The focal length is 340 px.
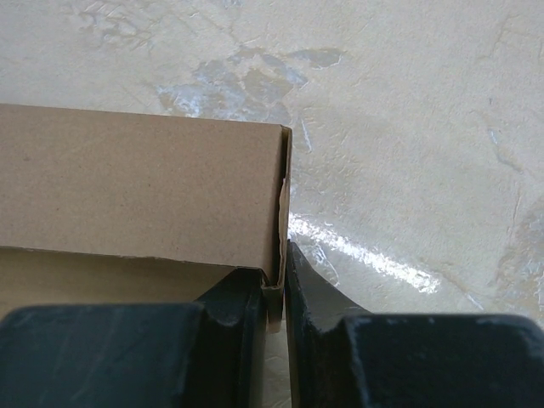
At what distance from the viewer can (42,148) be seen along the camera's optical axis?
0.321ft

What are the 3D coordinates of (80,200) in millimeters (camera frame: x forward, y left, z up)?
(90, 54, 2)

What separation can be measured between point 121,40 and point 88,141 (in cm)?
14.7

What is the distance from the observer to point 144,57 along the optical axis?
208mm

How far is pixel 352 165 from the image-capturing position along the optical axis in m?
0.198

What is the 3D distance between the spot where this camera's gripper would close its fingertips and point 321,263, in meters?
0.049

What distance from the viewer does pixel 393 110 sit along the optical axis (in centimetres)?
20.4

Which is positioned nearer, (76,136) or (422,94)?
(76,136)

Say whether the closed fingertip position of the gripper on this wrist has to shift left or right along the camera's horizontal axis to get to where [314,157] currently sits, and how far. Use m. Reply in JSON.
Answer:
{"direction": "right", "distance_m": 0.023}

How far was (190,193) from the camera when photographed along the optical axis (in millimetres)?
91

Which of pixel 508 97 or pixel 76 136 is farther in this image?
pixel 508 97

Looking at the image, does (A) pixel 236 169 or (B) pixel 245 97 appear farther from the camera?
(B) pixel 245 97

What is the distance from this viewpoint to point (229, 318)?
6.8 cm

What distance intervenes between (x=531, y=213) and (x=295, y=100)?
0.155 m

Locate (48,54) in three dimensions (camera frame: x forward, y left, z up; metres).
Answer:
(0.208, 0.145, 0.097)

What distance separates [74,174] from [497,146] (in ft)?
0.723

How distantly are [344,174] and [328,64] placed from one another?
72 millimetres

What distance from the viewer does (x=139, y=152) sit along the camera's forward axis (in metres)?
0.097

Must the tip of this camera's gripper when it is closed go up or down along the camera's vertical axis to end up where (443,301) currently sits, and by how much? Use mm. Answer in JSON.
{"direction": "down", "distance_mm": 34}

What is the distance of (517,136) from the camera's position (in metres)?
0.202

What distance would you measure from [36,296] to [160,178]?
13.8 centimetres

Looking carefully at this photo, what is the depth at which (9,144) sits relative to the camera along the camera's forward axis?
0.098 meters

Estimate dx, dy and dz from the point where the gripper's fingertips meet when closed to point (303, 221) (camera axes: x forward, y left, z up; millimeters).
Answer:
(43, -15, 11)

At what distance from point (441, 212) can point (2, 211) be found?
19.9cm

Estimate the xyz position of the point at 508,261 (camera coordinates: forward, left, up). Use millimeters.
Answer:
(190, -132, -30)
